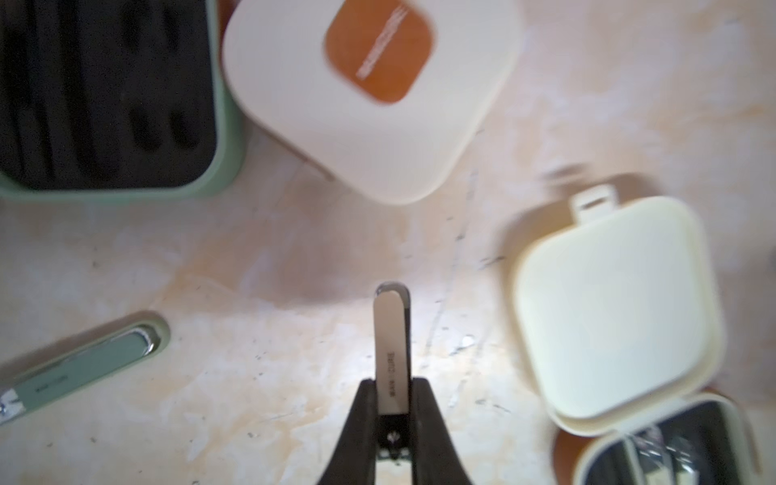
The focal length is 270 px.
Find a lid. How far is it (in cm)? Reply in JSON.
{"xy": [615, 302], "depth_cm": 15.8}
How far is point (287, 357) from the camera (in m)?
0.144
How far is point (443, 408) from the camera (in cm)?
15.4
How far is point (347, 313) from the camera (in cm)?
14.5
